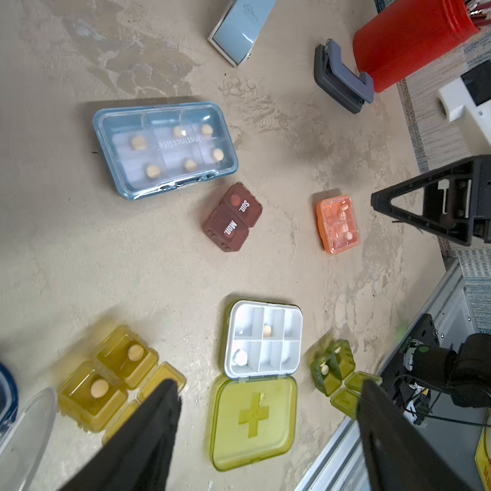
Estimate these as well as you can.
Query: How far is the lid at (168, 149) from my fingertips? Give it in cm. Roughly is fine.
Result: 20
